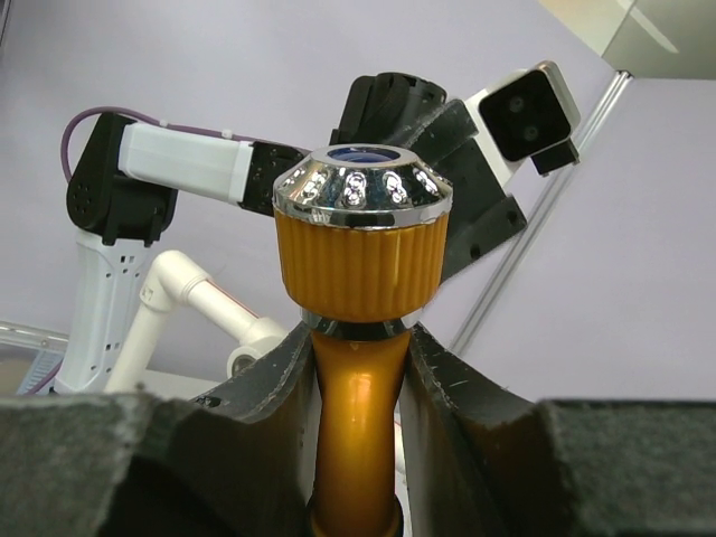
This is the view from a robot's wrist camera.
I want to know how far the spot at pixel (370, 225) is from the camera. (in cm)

The camera is 8.9 cm from the spot at pixel (370, 225).

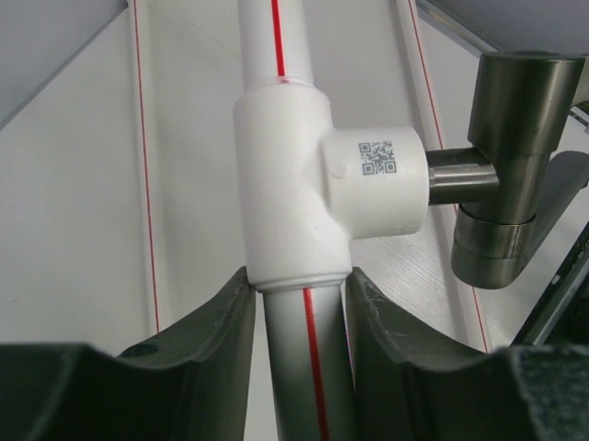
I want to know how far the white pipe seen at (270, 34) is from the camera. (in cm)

The camera is 13.6 cm from the white pipe seen at (270, 34).

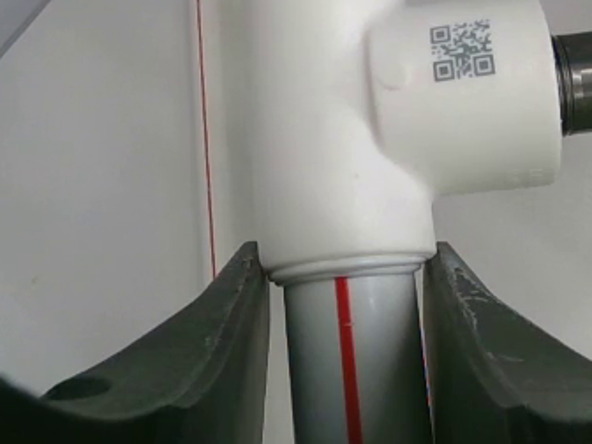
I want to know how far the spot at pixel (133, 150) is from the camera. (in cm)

The camera is 57.9 cm from the spot at pixel (133, 150).

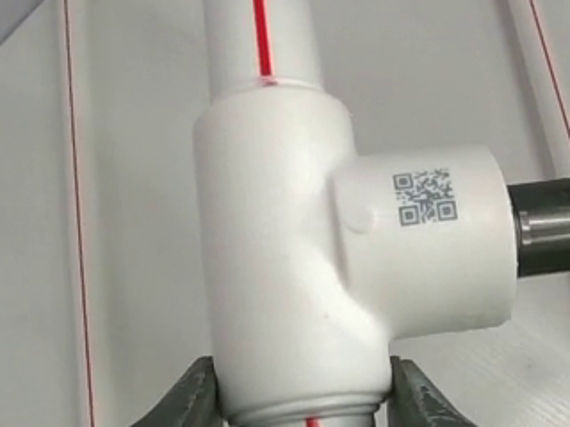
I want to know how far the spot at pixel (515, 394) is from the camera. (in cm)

The camera is 48.2 cm from the spot at pixel (515, 394).

